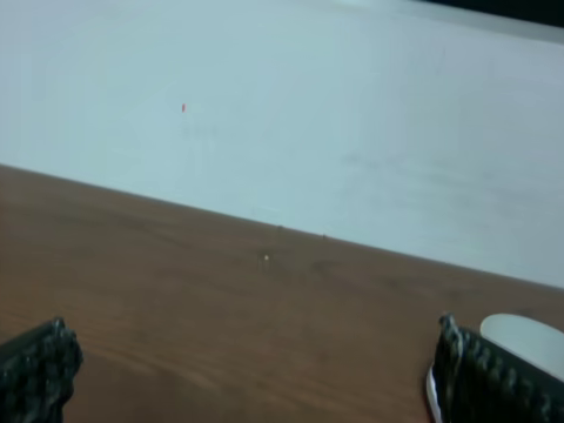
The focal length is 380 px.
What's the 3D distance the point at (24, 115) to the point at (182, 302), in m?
0.450 m
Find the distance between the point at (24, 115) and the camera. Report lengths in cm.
60.8 cm
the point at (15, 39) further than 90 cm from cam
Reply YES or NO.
NO
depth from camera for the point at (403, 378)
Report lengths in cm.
40.3 cm
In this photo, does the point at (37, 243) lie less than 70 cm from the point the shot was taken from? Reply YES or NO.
YES
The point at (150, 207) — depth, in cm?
61.9 cm
